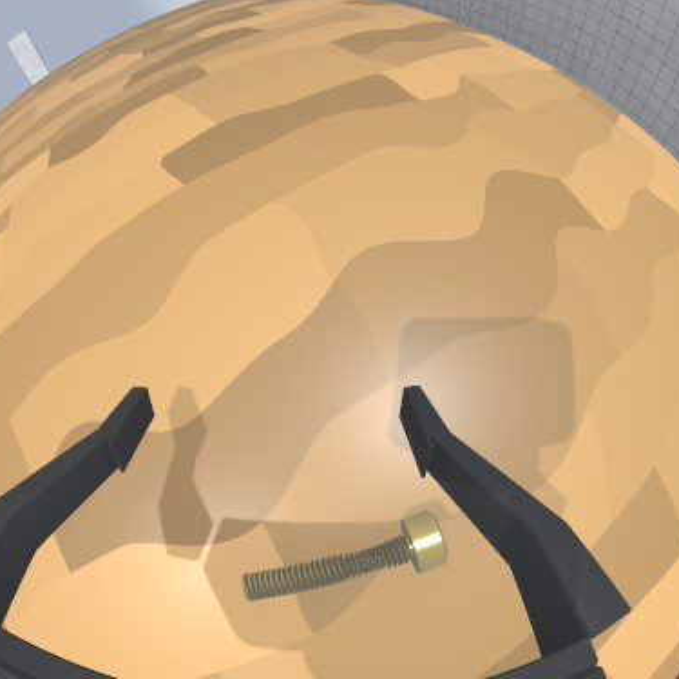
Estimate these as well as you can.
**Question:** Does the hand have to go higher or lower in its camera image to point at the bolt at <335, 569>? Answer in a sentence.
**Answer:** In this camera frame, the fingers aim at the bolt at <335, 569> once they move down.

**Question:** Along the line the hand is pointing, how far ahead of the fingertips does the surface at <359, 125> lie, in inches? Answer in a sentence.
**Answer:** Depth-wise, along the approach, the surface at <359, 125> lies in front of the fingers by 5.1 in.

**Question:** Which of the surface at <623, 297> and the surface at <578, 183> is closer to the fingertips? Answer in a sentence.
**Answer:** Comparing distances from the fingertips to the surface at <578, 183> and to the surface at <623, 297>, the shorter one belongs to the surface at <623, 297>.

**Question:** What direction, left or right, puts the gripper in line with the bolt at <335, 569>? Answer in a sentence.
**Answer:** With the gripper as reference, the bolt at <335, 569> sits to the right.

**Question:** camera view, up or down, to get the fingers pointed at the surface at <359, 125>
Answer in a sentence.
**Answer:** To aim directly at the surface at <359, 125>, the end effector must shift, in its own camera frame, up.

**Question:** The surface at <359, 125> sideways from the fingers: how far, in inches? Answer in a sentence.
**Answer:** The side-to-side move that centers the gripper on the surface at <359, 125> is 1.8 in right.

